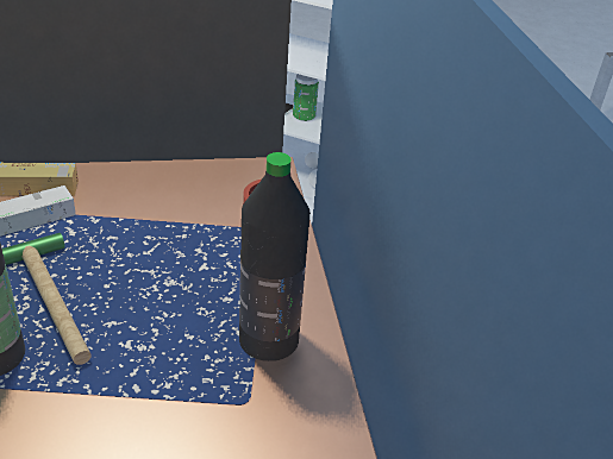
farther from camera (the box at (18, 177) vs the hammer at (50, 290)):
the box
camera depth of the bottle at (273, 263):
3.1 feet
the point at (255, 294) depth from viewpoint:
3.2 feet
the point at (35, 187) distance to camera:
4.3 feet
the point at (49, 207) or the point at (45, 150) in front:
the point at (49, 207)
